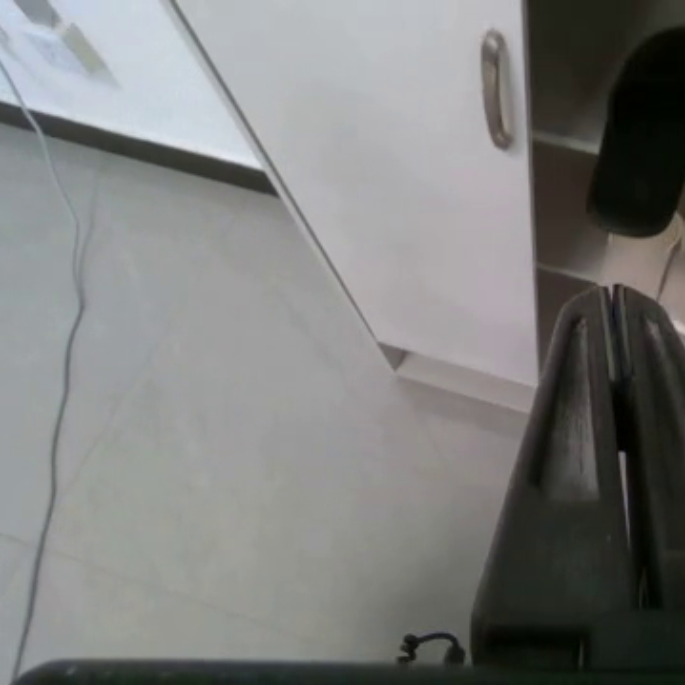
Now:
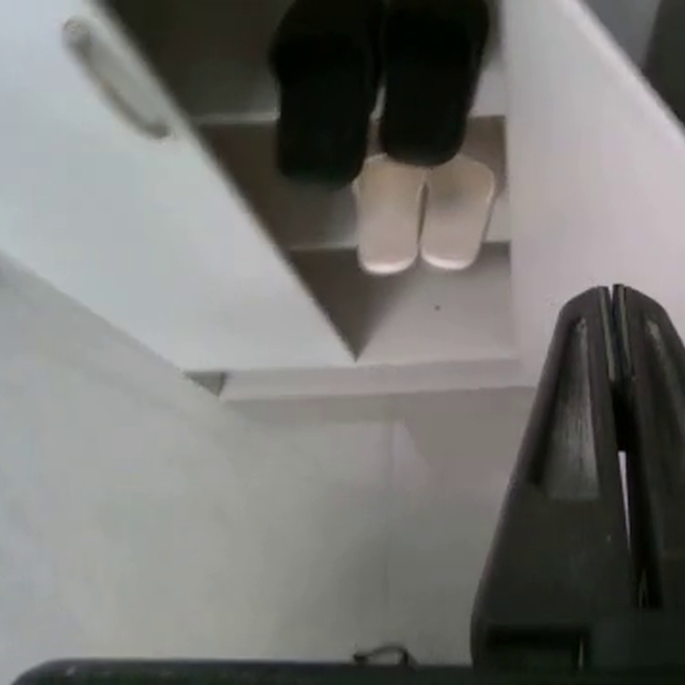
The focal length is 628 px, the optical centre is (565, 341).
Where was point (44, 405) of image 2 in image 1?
[251, 328]
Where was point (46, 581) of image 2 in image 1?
[204, 488]
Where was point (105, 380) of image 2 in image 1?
[306, 323]
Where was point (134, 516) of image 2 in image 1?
[292, 457]
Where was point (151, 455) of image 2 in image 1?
[323, 405]
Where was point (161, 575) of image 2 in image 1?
[297, 521]
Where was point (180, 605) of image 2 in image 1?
[304, 557]
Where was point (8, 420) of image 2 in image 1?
[219, 332]
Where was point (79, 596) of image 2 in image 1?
[225, 513]
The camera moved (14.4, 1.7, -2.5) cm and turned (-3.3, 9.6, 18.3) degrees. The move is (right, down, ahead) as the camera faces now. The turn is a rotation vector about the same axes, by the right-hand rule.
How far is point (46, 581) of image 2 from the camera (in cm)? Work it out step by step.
Same point in image 1: (204, 488)
Lens distortion: small
Without the rotation = (204, 488) rotated by (3.3, -9.6, -18.3) degrees = (127, 598)
Parallax in x = 127 - 46 = 81 px
Pixels from centre = 127 - 565 = -438 px
Depth = (focal length · move right - pixels from centre · move ahead) / parallax = (628 · 14.4 - (-438) · (-2.5)) / 81 = (9043.2 - 1095) / 81 = 7948.2 / 81 = 98.1 cm
